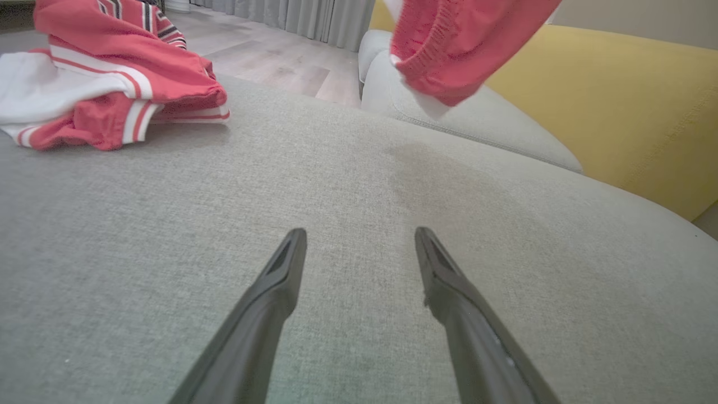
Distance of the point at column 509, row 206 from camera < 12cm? no
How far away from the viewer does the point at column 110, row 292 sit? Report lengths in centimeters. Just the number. 13
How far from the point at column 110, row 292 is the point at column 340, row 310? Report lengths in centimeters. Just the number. 11
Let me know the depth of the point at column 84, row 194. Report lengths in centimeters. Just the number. 16
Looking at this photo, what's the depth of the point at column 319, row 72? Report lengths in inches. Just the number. 82
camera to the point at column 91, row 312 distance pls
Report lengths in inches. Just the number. 5
